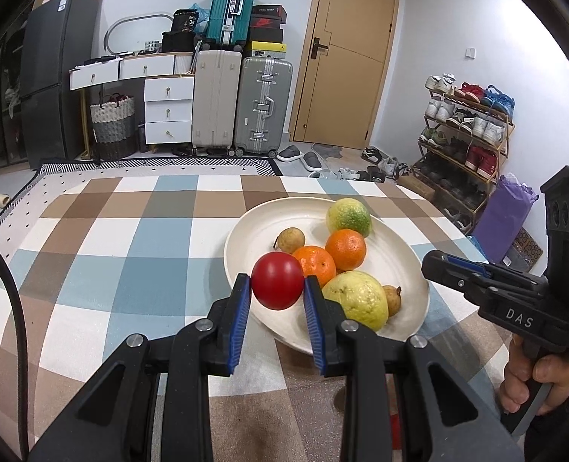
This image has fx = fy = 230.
Prompt: Which of pixel <200, 212> or pixel <108, 253> is the shorter distance from the camera?
Response: Pixel <108, 253>.

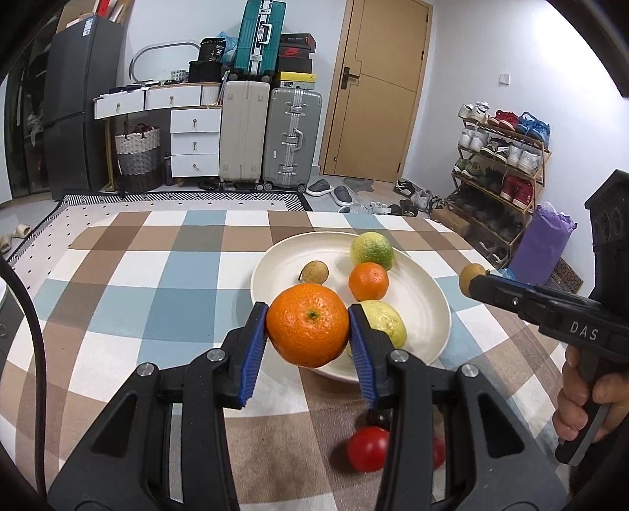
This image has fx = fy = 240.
Prompt: Which of pixel <427, 92> or pixel <161, 236> is the shorter distance from the camera?
Response: Pixel <161, 236>.

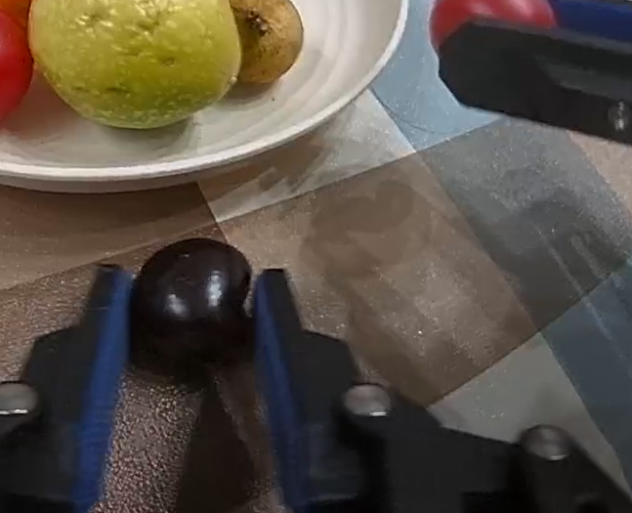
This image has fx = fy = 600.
Prompt: Which of pixel <302, 302> or pixel <384, 407> is the shorter distance from the camera?
Response: Pixel <384, 407>.

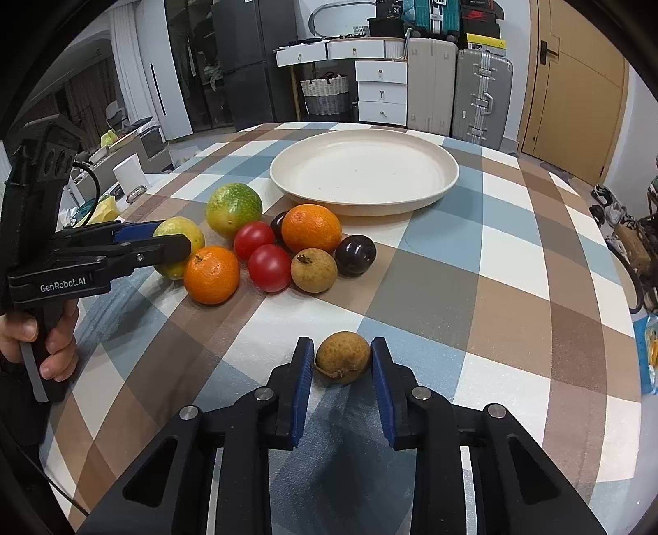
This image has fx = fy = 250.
Prompt: Which of pixel <518, 152> or pixel <333, 188> is the shorter distance from the camera?
Response: Pixel <333, 188>.

